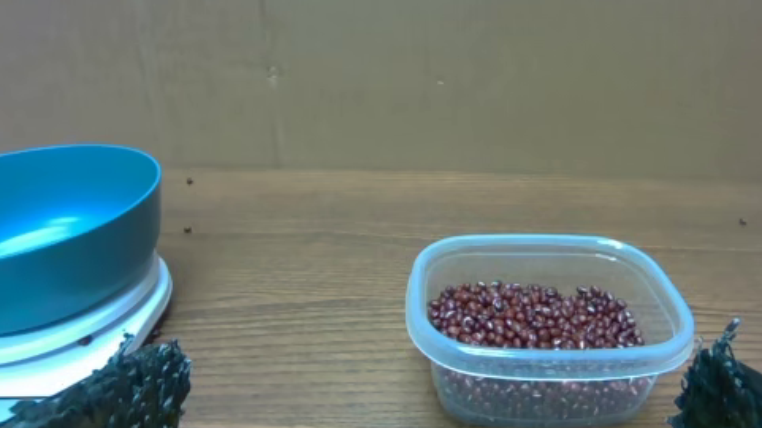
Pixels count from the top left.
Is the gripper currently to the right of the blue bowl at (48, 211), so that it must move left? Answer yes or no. Yes.
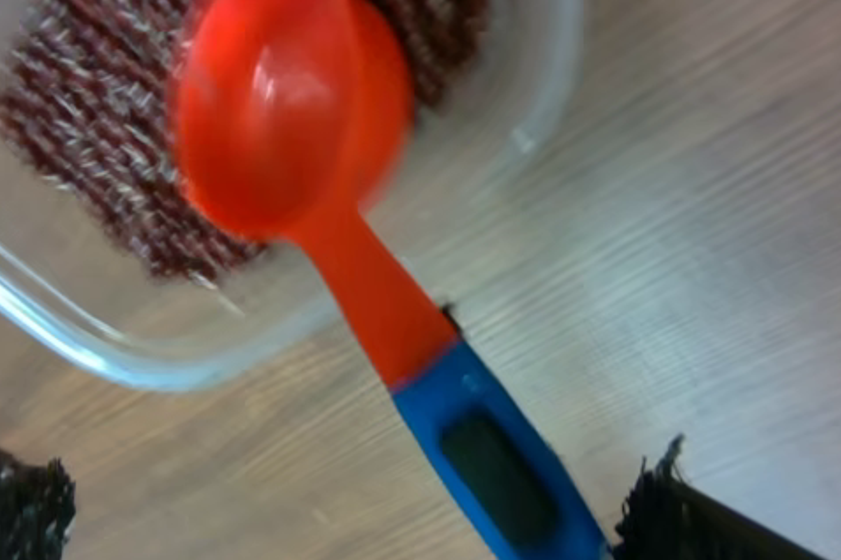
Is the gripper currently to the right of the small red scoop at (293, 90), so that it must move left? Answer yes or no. Yes.
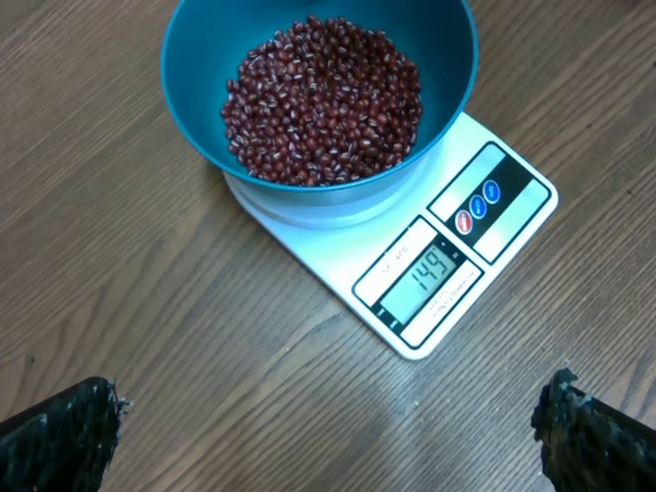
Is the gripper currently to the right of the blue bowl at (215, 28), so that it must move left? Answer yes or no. Yes.
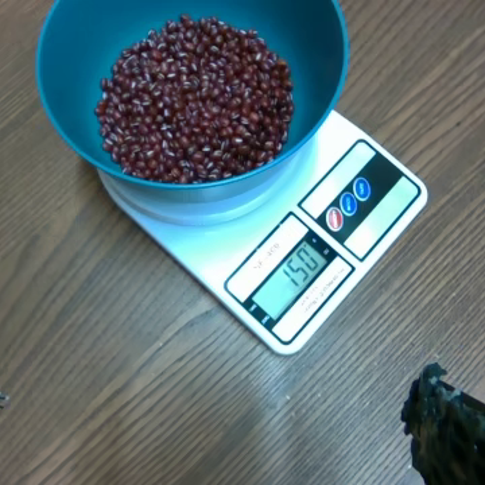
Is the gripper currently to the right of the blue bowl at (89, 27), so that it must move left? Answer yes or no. Yes.
